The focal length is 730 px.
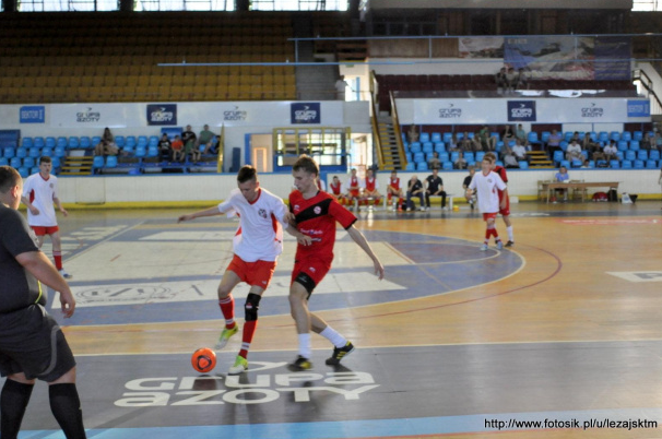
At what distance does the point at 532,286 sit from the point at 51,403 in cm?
757

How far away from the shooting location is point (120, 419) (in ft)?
16.1

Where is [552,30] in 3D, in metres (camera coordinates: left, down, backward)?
(-11.75, -10.06, -38.64)

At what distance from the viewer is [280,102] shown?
34.5m

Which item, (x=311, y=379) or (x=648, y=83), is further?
(x=648, y=83)

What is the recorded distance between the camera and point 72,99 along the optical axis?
3481 centimetres

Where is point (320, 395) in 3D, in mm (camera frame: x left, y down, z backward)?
(77, 1304, -5386)

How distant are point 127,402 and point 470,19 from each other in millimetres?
36204

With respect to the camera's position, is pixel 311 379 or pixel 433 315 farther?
pixel 433 315

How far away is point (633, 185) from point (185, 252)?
24.2 m

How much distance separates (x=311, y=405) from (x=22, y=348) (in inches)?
79.8

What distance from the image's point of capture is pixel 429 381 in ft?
18.5

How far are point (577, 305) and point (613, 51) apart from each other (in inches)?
1297

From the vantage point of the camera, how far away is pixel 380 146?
108 feet

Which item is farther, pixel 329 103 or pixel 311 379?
pixel 329 103

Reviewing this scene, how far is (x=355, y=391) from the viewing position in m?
5.45

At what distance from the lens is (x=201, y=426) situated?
476 cm

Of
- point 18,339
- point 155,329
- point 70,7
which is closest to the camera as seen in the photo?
point 18,339

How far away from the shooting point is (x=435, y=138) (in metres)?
34.0

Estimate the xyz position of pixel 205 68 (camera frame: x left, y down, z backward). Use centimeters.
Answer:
(646, -782, -3769)

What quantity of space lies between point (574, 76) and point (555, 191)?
9148 mm

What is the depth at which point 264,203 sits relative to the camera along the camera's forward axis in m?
6.64

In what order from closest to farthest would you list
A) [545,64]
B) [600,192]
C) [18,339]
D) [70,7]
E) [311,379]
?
[18,339]
[311,379]
[600,192]
[545,64]
[70,7]
